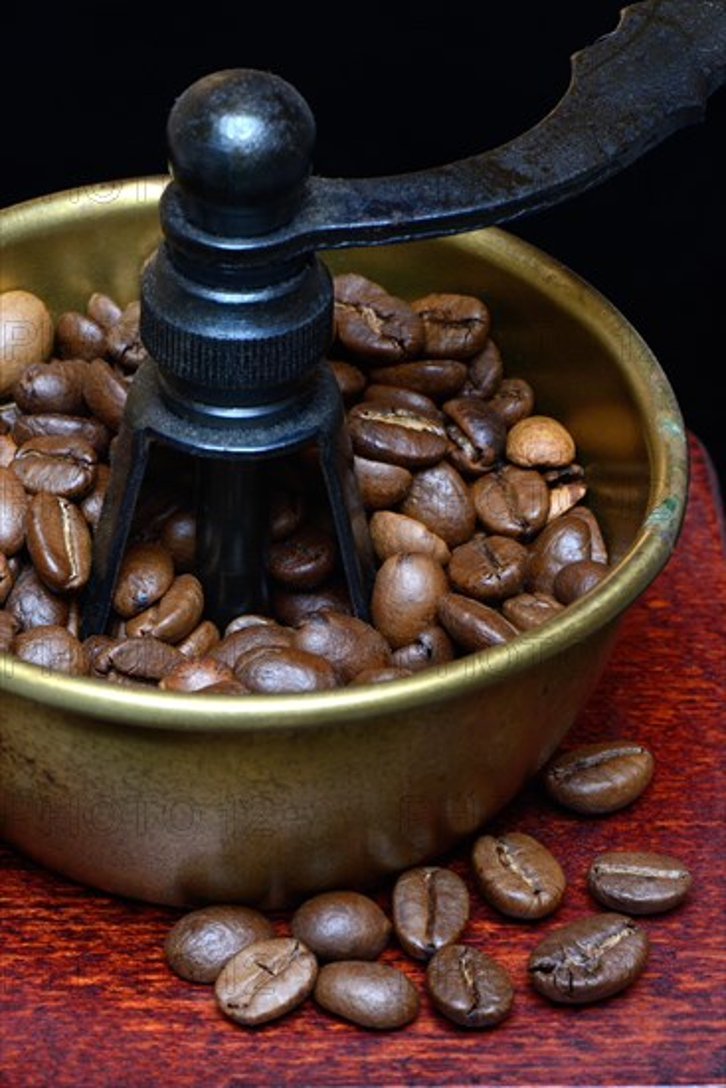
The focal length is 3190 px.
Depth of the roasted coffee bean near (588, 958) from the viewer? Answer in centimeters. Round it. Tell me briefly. Looking through the camera, the roasted coffee bean near (588, 958) is about 30 cm away.
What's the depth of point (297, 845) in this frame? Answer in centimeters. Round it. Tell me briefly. Seen from the camera, point (297, 845) lies at a depth of 29 cm.
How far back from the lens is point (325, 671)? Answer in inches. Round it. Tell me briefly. The z-distance from the camera to point (325, 671) is 12 in.
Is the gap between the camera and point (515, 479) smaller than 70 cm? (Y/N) Y
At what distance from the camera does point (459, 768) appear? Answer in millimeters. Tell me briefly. The distance between the lens and point (459, 768) is 295 mm.
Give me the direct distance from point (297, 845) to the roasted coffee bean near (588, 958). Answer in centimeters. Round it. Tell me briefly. The distance from point (297, 845) to the roasted coffee bean near (588, 958) is 3 cm.
